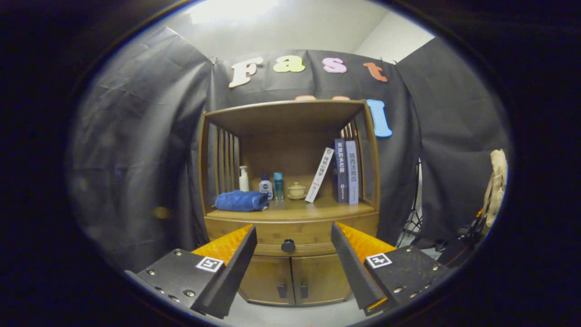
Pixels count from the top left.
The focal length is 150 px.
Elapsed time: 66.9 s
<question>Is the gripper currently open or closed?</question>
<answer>The gripper is open.</answer>
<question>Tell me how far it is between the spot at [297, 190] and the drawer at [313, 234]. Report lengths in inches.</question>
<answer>11.6 inches</answer>
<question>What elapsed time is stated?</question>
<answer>The stated elapsed time is 66.9 s.</answer>
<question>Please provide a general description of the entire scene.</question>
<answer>A wooden cabinet stands against dark fabric, with colourful letters attached to the fabric above it. Its open shelf holds a blue cloth item, several bottles, a small pot-like object and some books, with a drawer and two doors below. The two jaws of a gripper extend into the foreground.</answer>
